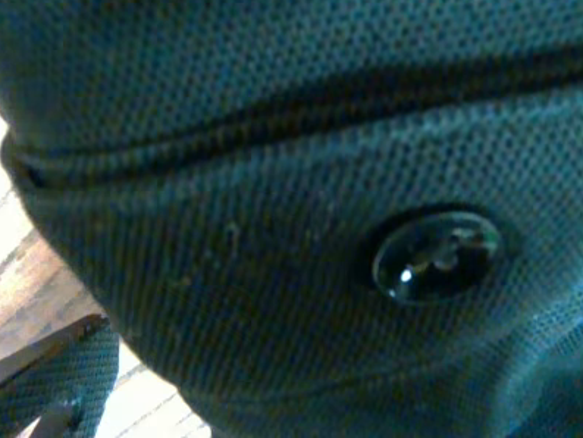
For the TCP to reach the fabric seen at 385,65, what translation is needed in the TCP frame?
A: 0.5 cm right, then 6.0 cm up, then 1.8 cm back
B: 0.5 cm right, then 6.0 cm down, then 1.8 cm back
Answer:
A
